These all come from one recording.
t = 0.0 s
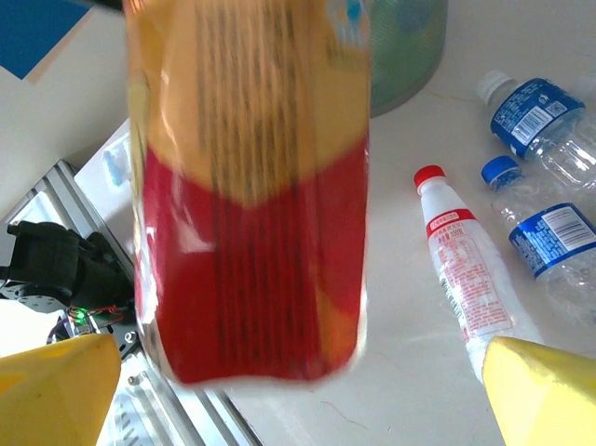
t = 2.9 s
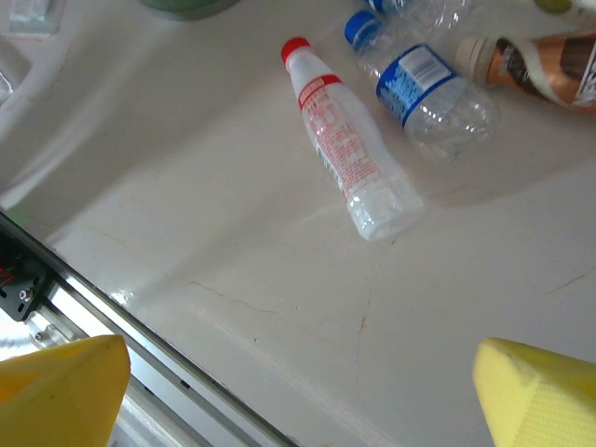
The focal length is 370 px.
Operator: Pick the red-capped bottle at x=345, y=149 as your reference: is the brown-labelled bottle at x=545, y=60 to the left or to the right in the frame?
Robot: right
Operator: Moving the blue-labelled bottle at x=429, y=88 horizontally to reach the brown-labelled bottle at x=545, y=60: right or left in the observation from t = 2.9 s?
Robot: right
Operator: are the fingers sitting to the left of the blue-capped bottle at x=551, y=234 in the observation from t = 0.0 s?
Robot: yes
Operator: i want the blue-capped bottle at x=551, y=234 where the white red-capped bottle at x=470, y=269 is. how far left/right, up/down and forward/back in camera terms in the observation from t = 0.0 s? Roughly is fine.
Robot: 6 cm left / 3 cm down / 1 cm forward
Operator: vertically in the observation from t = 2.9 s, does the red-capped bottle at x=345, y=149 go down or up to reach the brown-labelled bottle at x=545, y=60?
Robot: up
